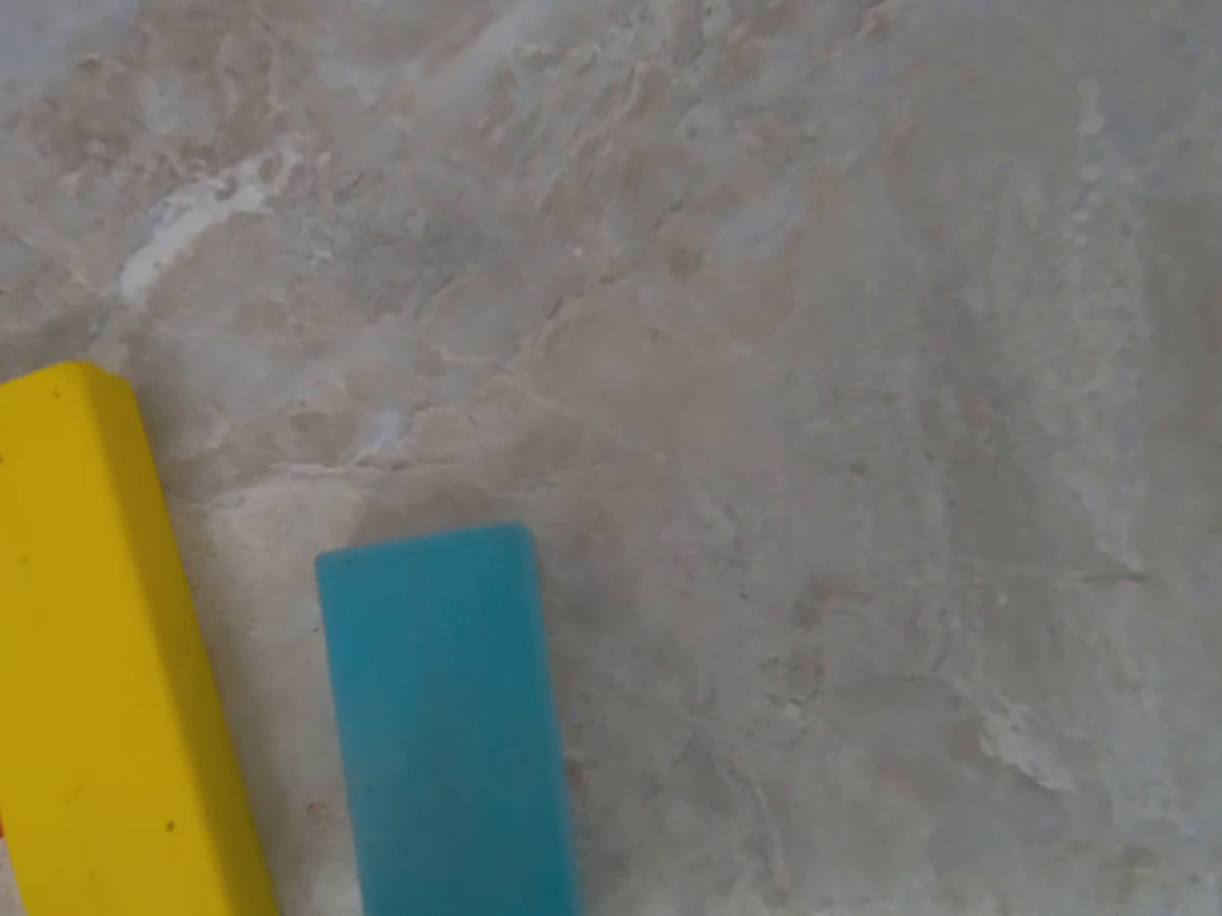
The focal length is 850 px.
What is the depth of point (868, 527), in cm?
12.7
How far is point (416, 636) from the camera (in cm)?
11.7
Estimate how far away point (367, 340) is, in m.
0.132
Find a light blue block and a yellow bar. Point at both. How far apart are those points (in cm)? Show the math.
Light blue block: pixel (430, 607), depth ≈ 11.7 cm
Yellow bar: pixel (84, 670), depth ≈ 12.1 cm
Offset in the image plane ≈ 5.0 cm
Depth offset = 12.1 − 11.7 = 0.4 cm
Total distance = √(offset in the image plane² + depth offset²) = √(5.0² + 0.4²) = 5.0 cm
